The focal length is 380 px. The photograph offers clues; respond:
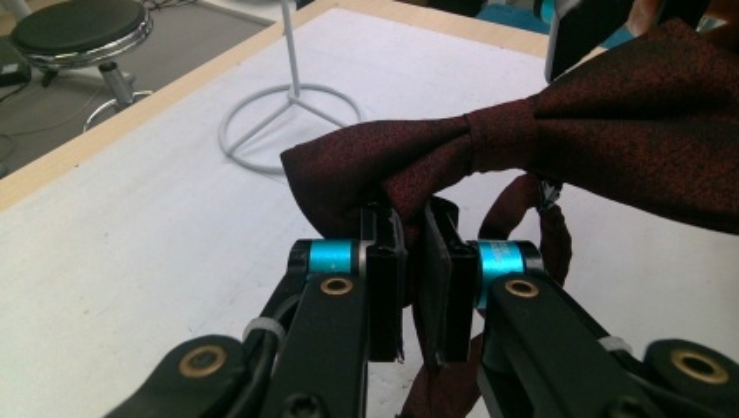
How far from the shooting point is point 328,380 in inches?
1.90

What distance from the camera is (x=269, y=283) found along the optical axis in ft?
0.834

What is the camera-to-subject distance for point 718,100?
8.0cm

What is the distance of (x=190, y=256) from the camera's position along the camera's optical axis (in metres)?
0.268

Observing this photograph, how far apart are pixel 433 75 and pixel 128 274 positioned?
34.8 centimetres

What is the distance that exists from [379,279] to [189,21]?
2.431 meters

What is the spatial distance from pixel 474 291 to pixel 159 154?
13.52 inches

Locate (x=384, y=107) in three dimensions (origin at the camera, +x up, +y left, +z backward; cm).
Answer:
(10.4, -1.5, -38.5)

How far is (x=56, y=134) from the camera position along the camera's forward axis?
144.6 centimetres

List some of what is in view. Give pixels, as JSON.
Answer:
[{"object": "bow tie", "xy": [487, 148]}]

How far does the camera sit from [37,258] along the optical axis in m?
0.269

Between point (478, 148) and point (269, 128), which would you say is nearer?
point (478, 148)

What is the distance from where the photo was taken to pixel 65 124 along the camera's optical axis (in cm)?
148.7

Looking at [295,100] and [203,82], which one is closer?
[295,100]

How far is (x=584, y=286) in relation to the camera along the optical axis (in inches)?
9.88

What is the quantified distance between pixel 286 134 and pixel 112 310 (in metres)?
0.198

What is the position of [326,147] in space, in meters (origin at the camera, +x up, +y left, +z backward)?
(0.015, 0.010, -0.092)

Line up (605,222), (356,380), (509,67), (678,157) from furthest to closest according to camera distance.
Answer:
1. (509,67)
2. (605,222)
3. (678,157)
4. (356,380)
